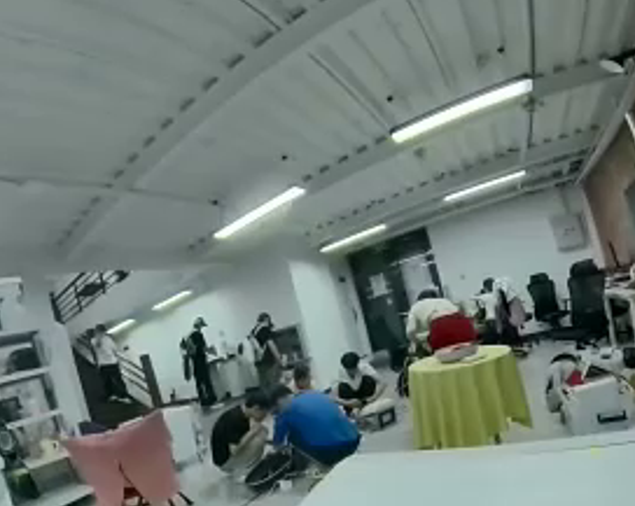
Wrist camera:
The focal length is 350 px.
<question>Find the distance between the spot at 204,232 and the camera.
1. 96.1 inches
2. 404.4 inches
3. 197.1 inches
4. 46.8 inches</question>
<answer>3.</answer>
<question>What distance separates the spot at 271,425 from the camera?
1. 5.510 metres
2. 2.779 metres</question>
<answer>2.</answer>
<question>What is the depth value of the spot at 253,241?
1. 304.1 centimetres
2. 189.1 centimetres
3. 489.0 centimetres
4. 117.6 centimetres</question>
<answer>3.</answer>
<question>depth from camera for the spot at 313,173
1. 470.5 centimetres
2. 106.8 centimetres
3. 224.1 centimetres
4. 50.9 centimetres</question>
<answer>1.</answer>
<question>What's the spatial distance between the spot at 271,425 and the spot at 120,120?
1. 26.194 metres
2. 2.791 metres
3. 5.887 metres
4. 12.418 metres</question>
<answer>2.</answer>
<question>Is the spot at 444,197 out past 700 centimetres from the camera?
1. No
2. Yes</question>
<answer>1.</answer>
